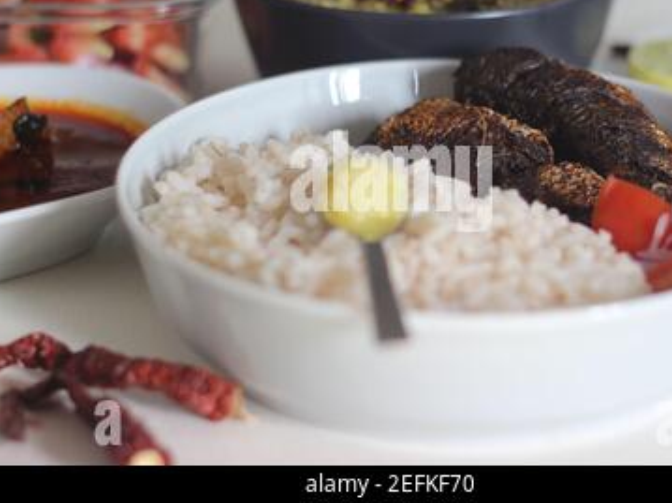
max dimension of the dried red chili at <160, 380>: 2 inches
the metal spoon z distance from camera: 19 inches
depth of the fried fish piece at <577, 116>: 22 inches
